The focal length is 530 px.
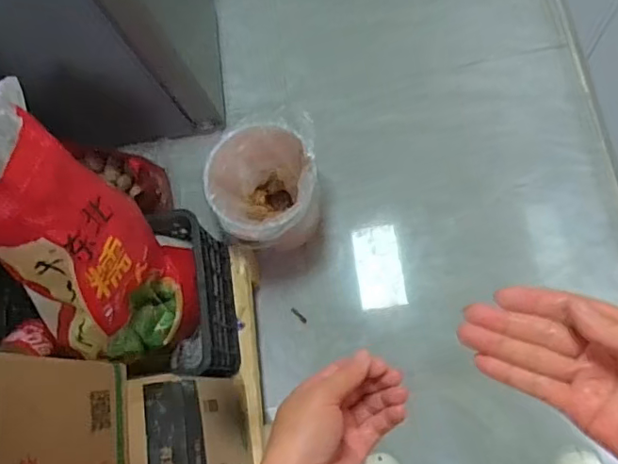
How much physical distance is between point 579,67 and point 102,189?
122.9 cm

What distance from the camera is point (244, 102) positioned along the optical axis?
151.3cm

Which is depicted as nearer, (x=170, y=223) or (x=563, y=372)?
(x=563, y=372)

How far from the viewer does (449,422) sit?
1163 mm

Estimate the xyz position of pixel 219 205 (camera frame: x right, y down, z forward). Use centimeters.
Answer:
(-19.3, -5.8, 114.0)

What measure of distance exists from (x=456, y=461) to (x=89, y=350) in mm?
783

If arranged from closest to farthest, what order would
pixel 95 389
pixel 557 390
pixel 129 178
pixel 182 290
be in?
pixel 557 390 → pixel 95 389 → pixel 182 290 → pixel 129 178

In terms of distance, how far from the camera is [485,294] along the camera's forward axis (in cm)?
129.9

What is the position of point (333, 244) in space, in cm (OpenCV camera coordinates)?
(6.3, 3.2, 134.9)

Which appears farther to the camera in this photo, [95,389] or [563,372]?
[95,389]

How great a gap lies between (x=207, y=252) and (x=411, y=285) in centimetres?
51.5

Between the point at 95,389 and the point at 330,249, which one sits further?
the point at 330,249

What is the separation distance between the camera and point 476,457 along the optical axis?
112.7cm

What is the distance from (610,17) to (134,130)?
3.698 ft

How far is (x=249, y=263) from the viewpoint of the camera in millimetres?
1247

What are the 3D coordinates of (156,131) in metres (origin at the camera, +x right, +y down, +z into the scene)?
(-0.395, -0.261, 1.365)

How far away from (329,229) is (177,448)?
2.350ft

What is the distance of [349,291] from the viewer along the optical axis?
4.326 feet

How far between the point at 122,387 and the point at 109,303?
0.128 m

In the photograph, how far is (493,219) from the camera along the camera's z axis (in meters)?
1.333

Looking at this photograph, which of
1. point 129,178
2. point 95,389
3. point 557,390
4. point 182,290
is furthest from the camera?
point 129,178

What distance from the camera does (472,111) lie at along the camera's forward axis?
1339 millimetres

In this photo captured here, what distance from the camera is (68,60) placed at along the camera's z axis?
1.158m
